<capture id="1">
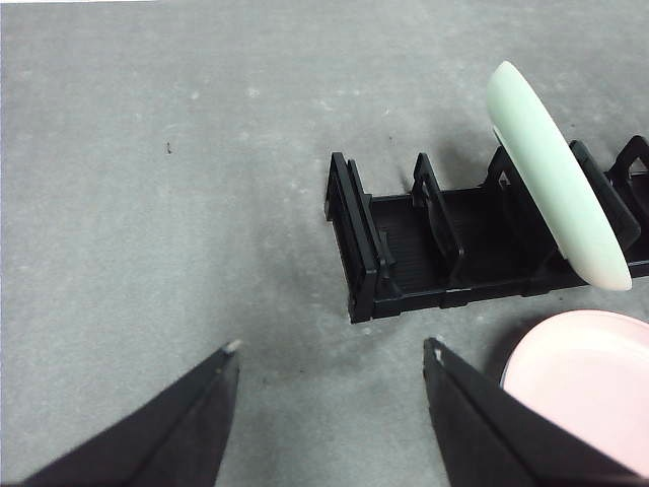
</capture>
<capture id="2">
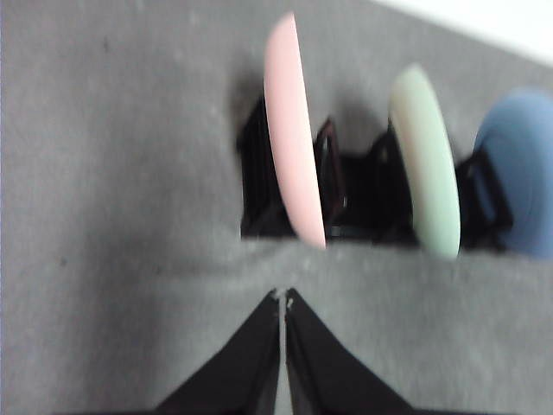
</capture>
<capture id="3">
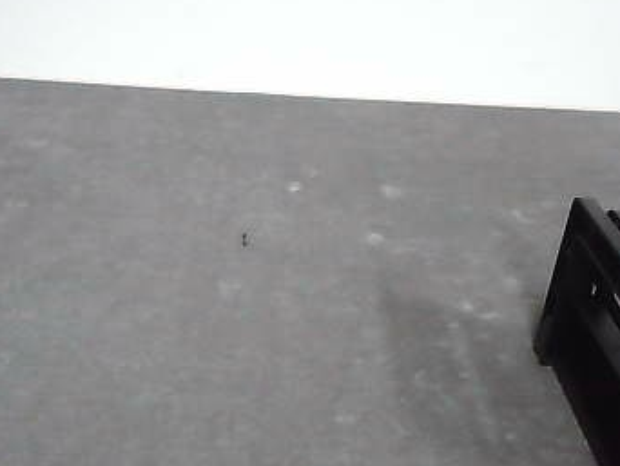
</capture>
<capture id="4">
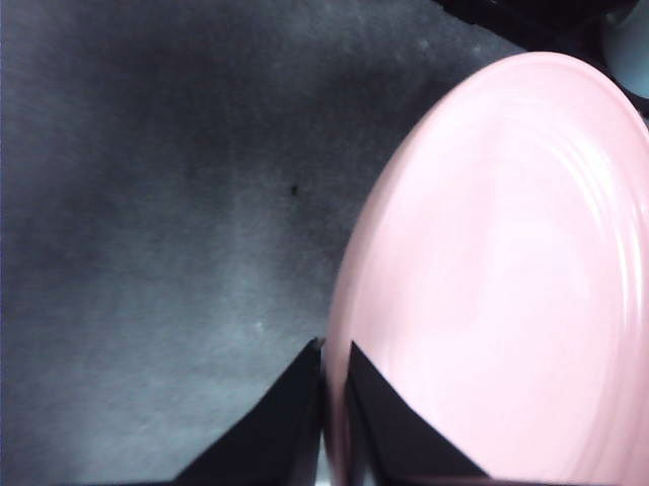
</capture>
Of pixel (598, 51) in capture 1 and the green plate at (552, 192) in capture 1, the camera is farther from pixel (598, 51) in capture 1.
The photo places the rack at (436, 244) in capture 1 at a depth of 41 centimetres.
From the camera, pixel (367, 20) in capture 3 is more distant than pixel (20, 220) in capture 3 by 23 centimetres.
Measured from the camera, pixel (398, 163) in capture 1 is 49 centimetres away.
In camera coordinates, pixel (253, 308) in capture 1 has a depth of 38 centimetres.
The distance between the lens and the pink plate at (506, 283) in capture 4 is 17 centimetres.
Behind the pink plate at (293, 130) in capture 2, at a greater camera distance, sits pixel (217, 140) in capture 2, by 16 centimetres.
